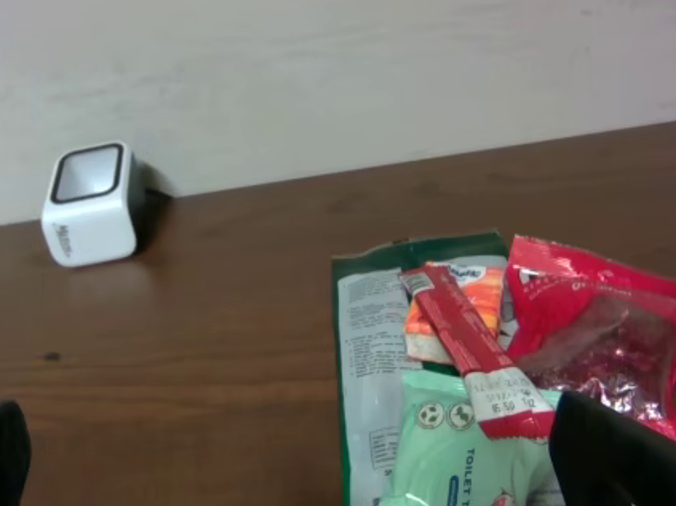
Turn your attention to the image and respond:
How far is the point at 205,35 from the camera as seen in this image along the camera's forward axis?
20.96 inches

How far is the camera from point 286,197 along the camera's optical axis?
57.8 cm

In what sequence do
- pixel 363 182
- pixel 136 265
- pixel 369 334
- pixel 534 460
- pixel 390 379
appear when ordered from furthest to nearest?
pixel 363 182 > pixel 136 265 > pixel 369 334 > pixel 390 379 > pixel 534 460

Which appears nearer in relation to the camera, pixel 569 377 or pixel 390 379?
pixel 569 377

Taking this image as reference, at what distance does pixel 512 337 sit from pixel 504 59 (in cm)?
35.7

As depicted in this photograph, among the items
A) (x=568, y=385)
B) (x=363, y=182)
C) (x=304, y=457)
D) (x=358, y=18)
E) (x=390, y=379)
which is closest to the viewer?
(x=568, y=385)

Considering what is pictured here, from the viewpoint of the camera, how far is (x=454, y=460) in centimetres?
22.6

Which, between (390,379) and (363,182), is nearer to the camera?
(390,379)

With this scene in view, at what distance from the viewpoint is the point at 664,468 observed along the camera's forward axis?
2.94 inches

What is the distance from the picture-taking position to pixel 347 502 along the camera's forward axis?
0.256 metres

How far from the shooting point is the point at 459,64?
0.568 metres

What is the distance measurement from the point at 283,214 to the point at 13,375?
290 mm

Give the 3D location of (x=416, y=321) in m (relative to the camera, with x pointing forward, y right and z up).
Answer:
(0.313, 0.045, -0.041)

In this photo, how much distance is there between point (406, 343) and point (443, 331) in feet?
0.133

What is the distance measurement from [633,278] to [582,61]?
1.092ft

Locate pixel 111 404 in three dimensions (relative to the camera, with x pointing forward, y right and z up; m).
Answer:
(0.337, -0.154, -0.103)

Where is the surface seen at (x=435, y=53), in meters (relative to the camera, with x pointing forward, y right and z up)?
(0.560, 0.101, 0.211)

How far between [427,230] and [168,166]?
12.60 inches

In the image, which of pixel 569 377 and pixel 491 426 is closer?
pixel 491 426

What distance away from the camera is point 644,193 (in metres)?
0.485

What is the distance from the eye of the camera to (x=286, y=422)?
31.0 cm

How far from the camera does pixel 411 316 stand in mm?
317

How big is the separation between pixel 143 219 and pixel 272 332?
0.268 m
